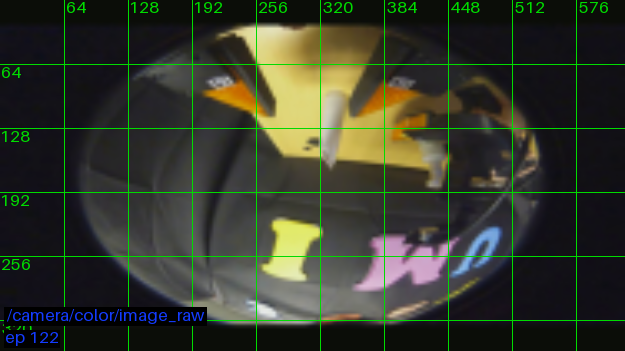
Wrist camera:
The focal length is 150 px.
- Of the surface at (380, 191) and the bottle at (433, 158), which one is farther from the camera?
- The surface at (380, 191).
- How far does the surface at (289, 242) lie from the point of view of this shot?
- 411 millimeters.
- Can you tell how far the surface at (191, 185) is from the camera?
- 451 millimeters.
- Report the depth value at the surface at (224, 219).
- 481 millimeters.
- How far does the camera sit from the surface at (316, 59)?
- 158 millimeters.
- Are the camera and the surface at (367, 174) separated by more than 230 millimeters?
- Yes.
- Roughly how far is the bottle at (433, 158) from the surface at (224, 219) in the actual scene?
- 688 millimeters.
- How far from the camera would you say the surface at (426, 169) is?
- 445 millimeters.
